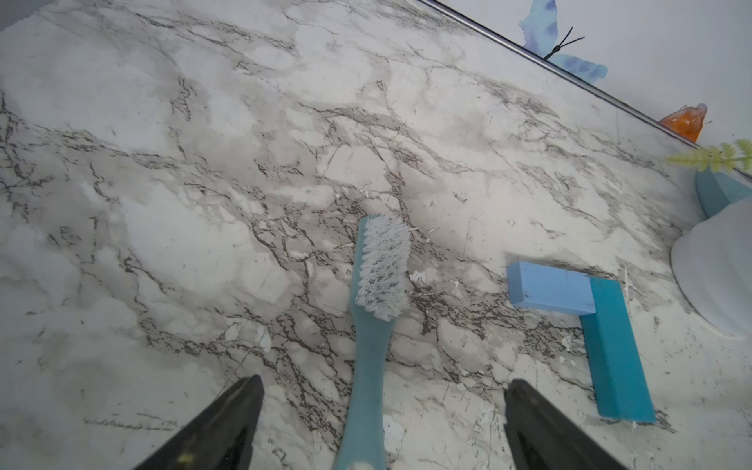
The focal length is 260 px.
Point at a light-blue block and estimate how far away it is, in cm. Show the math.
Position in the image: (544, 288)
Opposite edges: (508, 282), (592, 294)
Apparent size = √((592 − 508)² + (294 − 282)²) = 85 px
True size ≈ 6.4 cm
Depth = focal length × true size / apparent size = 260 × 6.4 / 85 = 19.6 cm
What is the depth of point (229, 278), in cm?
16.4
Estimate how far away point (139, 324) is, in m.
0.146
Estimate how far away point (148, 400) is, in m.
0.135
